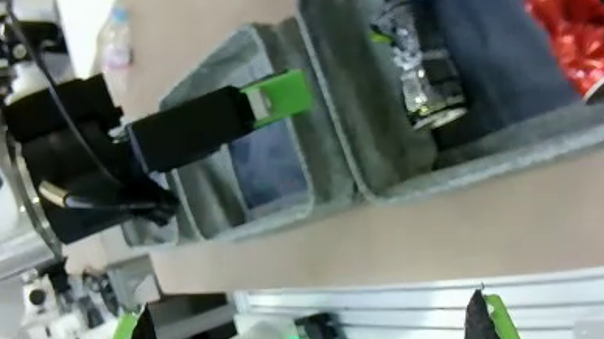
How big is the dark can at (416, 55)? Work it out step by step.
True span ≈ 11.7 cm
Edge pixels: (393, 2), (446, 124)
Span in the image = √((446 - 393)² + (124 - 2)²) = 133 px
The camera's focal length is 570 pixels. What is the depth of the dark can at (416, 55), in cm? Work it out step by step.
Distance = focal length × true span / span in the image = 570 × 11.7 / 133 = 50.1 cm
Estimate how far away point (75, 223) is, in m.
0.311
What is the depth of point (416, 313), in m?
0.805
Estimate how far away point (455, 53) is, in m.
0.483
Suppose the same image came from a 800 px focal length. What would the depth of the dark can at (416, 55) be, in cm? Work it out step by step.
Distance = focal length × true span / span in the image = 800 × 11.7 / 133 = 70.4 cm
